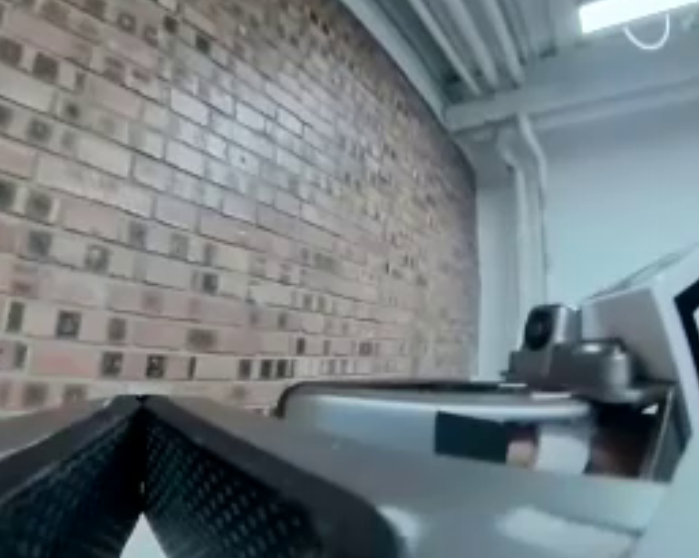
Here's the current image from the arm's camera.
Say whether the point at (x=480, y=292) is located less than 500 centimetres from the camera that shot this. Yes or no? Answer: yes
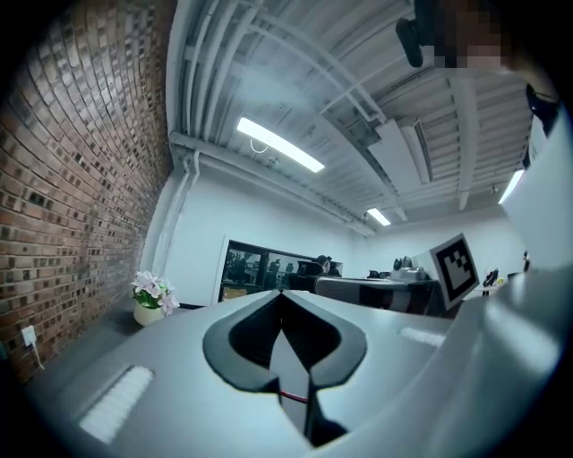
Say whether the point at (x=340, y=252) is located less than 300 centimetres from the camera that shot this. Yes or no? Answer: no
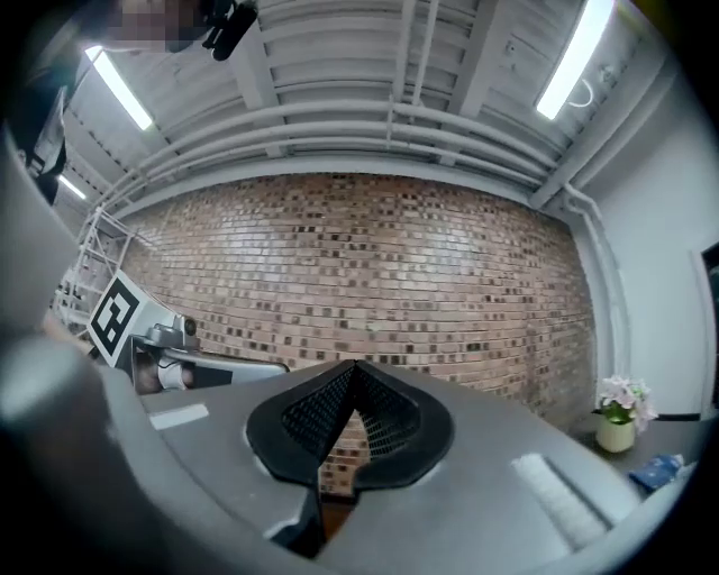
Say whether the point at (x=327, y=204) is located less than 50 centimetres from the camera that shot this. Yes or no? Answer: no
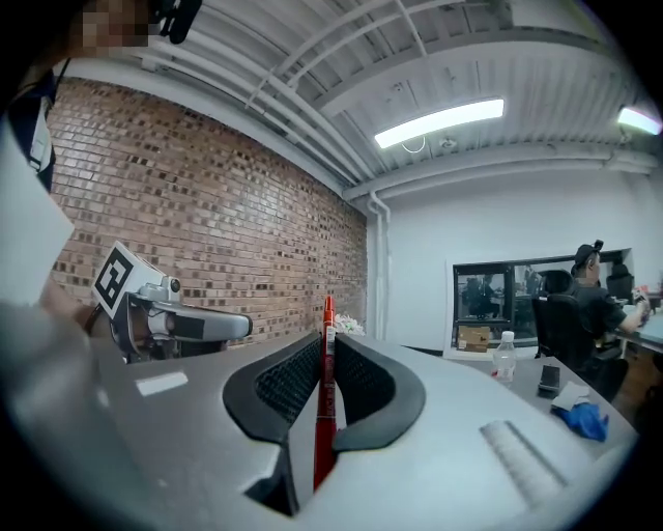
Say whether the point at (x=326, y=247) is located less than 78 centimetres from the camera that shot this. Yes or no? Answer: no
